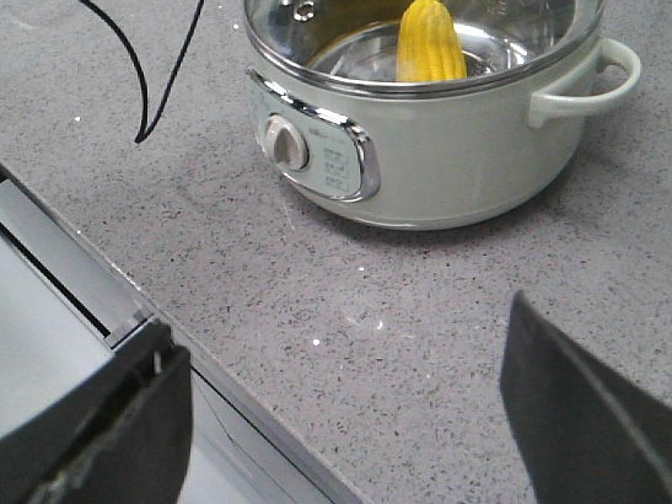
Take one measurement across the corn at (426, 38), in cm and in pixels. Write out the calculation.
Physical size ≈ 4.3 cm
Endpoints: (398, 38), (456, 38)
Apparent size = 456 - 398 = 58 px
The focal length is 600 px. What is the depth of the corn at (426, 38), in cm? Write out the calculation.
Distance = focal length * physical size / apparent size = 600 * 4.3 / 58 = 44.5 cm
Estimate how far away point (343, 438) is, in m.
0.344
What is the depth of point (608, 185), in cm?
45.0
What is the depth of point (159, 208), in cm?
48.5
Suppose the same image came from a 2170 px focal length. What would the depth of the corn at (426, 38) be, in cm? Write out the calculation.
Distance = focal length * physical size / apparent size = 2170 * 4.3 / 58 = 160.9 cm
